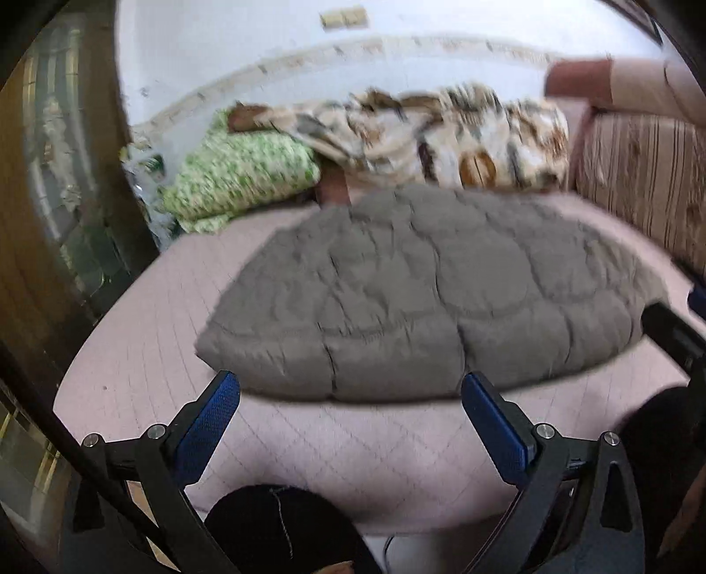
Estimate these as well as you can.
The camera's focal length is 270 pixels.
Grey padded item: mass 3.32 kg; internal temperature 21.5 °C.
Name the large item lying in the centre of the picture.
a grey quilted, padded item

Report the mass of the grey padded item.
The grey padded item has a mass of 3.32 kg.

Depth reading at the spot at (349, 272)? No need to be exact.
Roughly 25 centimetres.

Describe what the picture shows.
Two black and blue gripper fingers are in front of a bed with a grey padded item spread on it and patterned fabrics piled at the back.

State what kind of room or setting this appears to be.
a bedroom

please estimate depth for the large grey quilted garment located at (424, 300)
No need to be exact.
20 centimetres or so.

